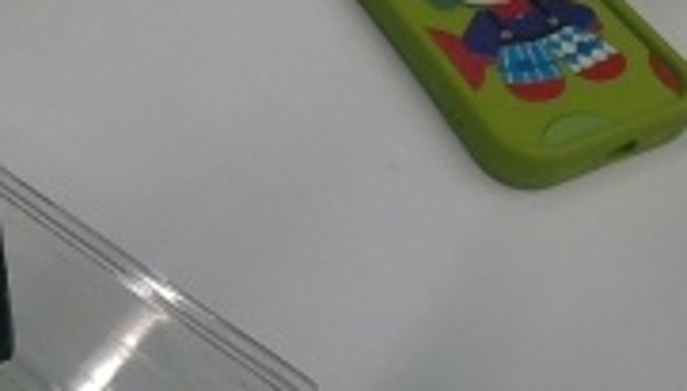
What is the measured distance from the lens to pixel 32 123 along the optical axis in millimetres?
220

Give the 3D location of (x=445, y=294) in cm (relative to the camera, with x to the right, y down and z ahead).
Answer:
(2.5, 2.4, 20.5)

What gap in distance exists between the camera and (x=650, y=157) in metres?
0.241

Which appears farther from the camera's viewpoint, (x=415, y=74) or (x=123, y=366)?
(x=415, y=74)

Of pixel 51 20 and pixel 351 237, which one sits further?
pixel 51 20

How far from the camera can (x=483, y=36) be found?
24.6 centimetres

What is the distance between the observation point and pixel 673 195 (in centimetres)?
23.4

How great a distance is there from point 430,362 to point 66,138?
0.111 m

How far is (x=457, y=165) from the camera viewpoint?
9.04 inches

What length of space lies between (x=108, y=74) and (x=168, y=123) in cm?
2.6

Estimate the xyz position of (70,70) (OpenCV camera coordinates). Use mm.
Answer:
(-78, -36, 233)

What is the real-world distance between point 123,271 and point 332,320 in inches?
1.98

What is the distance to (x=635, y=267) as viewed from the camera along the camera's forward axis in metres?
0.218

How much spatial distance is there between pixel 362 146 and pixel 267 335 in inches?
2.49

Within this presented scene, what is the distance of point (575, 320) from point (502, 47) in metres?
0.085

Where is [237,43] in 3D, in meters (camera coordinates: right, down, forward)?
(-0.032, -0.046, 0.247)

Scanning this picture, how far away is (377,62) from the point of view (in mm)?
250

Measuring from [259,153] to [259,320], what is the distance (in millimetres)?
50

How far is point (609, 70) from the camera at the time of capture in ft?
0.800

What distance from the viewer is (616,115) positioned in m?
0.234

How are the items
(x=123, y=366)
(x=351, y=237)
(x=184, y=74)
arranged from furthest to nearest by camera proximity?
(x=184, y=74) → (x=351, y=237) → (x=123, y=366)

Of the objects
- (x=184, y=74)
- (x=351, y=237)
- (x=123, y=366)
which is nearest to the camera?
(x=123, y=366)
